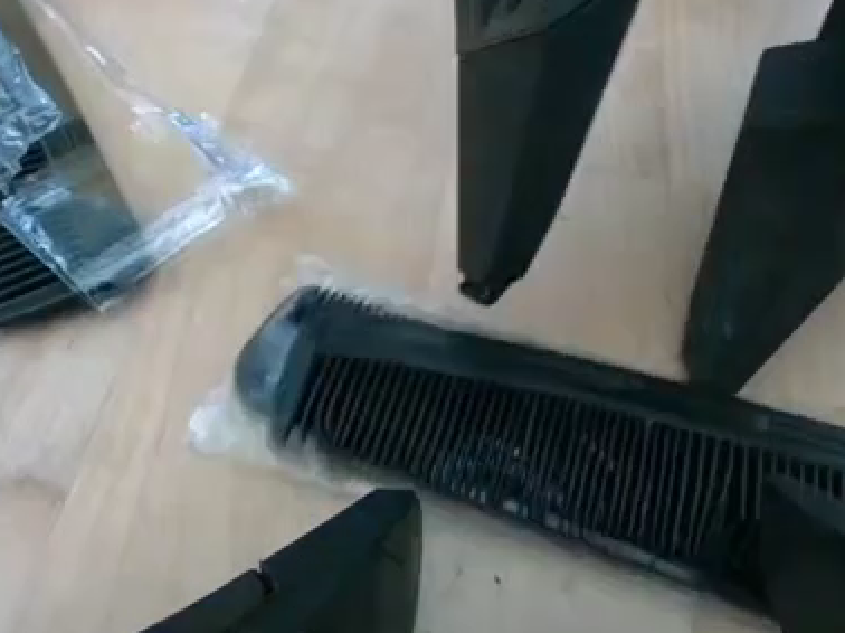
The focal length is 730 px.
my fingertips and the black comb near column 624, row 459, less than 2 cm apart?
yep
